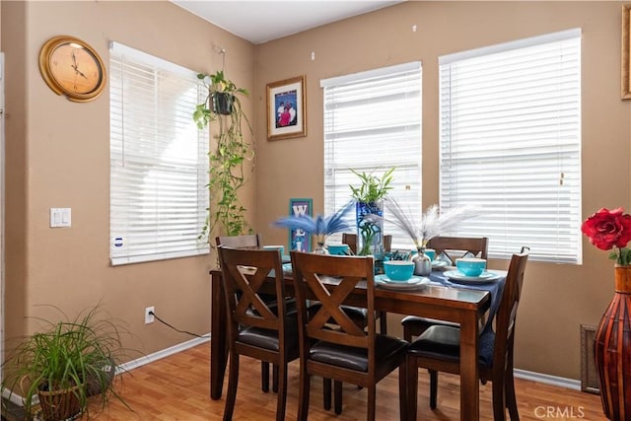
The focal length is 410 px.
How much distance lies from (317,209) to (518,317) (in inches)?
69.7

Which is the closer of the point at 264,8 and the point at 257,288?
the point at 257,288

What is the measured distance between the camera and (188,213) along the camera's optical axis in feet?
11.0

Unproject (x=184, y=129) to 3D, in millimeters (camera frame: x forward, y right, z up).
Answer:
(3320, -1064, 659)

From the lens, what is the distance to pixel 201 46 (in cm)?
346

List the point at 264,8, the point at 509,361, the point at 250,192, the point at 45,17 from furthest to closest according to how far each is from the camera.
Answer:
the point at 250,192 → the point at 264,8 → the point at 45,17 → the point at 509,361

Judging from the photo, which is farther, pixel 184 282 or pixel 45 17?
pixel 184 282

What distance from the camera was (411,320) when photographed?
7.95 ft

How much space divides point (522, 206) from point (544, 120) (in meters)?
0.58

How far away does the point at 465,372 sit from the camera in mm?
1664

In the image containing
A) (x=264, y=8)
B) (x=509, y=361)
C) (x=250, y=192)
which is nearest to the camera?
(x=509, y=361)

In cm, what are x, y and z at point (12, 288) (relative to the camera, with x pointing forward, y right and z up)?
(239, -178, -46)

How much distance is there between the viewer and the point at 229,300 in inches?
85.4

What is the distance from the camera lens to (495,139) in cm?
285

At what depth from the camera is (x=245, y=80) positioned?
12.9ft

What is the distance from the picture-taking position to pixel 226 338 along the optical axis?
8.04 ft

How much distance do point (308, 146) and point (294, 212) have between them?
2.03 ft

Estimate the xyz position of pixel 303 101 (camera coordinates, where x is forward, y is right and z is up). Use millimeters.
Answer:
(3682, -111, 989)

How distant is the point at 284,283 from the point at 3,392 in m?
1.85

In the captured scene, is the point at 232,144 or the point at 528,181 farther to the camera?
the point at 232,144

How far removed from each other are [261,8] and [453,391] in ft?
10.3

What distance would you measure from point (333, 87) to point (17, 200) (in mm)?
2448

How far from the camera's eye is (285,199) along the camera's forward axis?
12.6 ft
